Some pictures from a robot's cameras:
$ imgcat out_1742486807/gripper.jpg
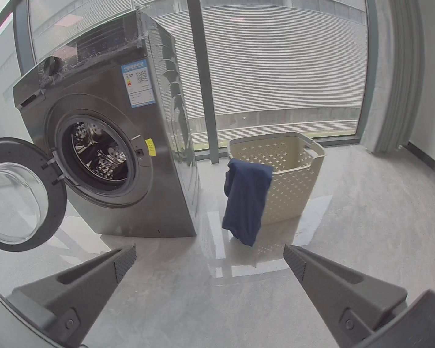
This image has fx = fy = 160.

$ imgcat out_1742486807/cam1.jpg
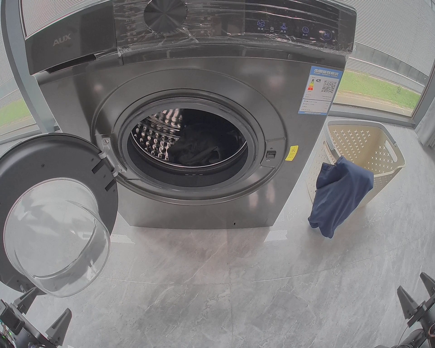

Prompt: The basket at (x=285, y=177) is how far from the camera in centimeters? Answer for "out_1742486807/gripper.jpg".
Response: about 55 centimetres

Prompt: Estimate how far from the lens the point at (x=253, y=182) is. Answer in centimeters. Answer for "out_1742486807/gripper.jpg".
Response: about 50 centimetres

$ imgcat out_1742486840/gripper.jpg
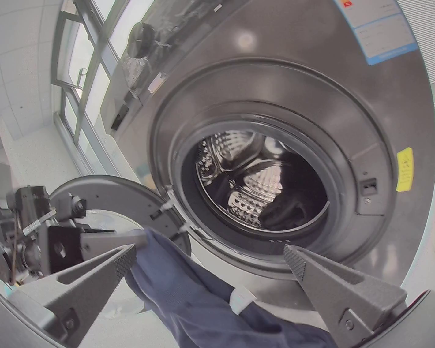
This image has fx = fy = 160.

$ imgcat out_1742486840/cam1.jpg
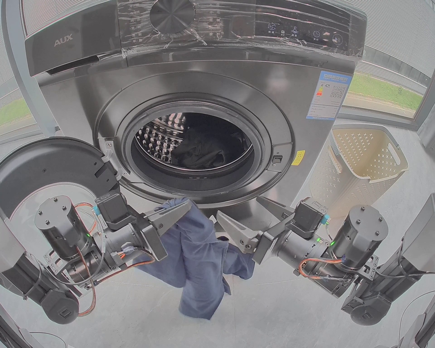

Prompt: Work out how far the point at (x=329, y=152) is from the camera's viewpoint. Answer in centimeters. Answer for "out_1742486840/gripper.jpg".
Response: about 16 centimetres

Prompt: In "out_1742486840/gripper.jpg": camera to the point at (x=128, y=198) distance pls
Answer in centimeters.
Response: about 33 centimetres

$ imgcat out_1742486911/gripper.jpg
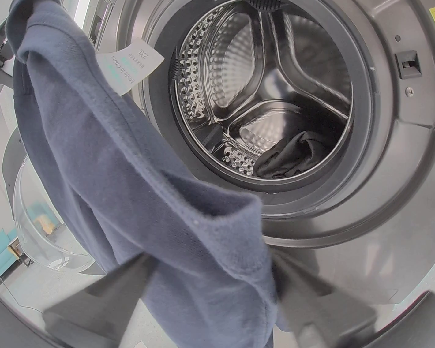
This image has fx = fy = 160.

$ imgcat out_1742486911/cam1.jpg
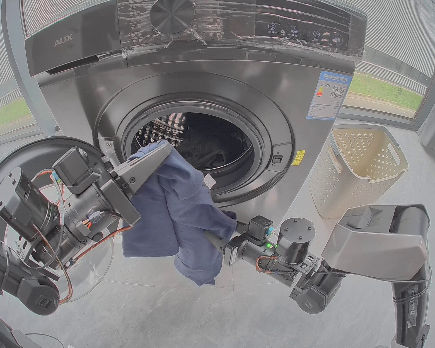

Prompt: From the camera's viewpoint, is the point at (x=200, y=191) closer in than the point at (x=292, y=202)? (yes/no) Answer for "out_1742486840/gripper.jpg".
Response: no

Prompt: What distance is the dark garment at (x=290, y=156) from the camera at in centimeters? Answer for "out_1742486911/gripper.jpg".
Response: about 25 centimetres

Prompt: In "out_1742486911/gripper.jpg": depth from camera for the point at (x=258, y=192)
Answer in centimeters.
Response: about 28 centimetres

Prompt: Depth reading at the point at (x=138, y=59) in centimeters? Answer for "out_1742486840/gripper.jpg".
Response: about 20 centimetres

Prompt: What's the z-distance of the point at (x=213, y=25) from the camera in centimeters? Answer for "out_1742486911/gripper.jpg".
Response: about 32 centimetres

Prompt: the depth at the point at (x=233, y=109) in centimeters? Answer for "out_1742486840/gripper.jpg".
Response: about 20 centimetres

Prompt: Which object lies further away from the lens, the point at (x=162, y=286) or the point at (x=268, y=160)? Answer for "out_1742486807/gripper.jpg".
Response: the point at (x=268, y=160)

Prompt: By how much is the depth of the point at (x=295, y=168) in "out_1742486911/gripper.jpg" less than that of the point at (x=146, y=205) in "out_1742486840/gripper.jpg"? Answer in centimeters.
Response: 10 centimetres

